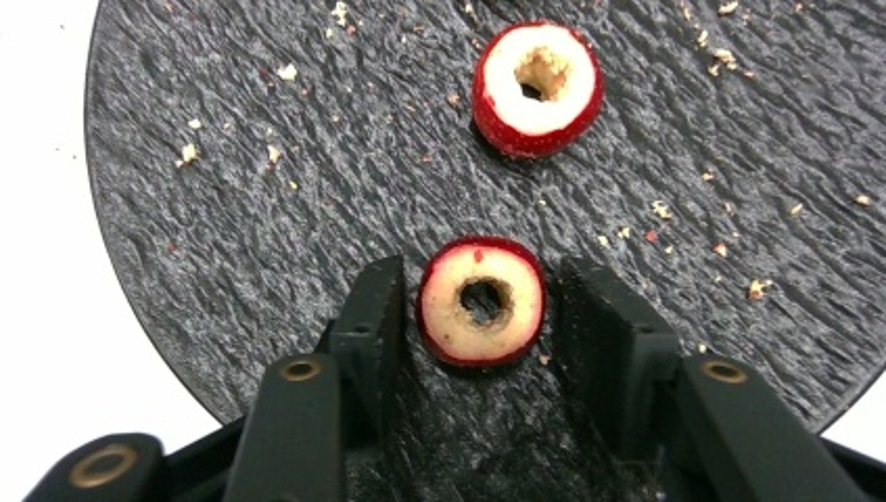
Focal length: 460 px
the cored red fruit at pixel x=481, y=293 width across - 2.7 centimetres
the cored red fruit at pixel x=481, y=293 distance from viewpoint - 11.5 centimetres
